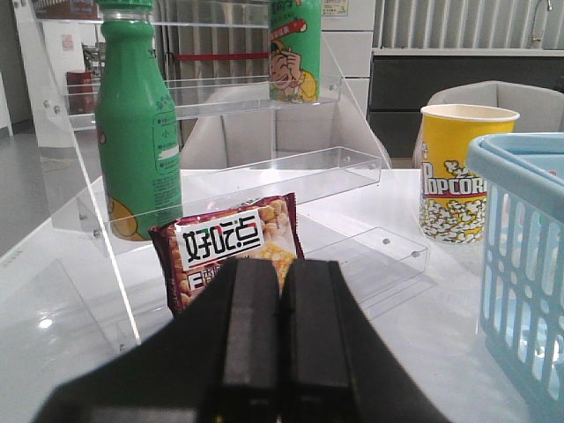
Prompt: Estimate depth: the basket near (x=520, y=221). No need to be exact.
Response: About 33 cm

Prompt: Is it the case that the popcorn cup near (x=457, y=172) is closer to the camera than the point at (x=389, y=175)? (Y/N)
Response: Y

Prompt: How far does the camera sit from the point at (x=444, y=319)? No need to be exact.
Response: About 44 cm

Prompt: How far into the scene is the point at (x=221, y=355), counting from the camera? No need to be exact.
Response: About 8 cm

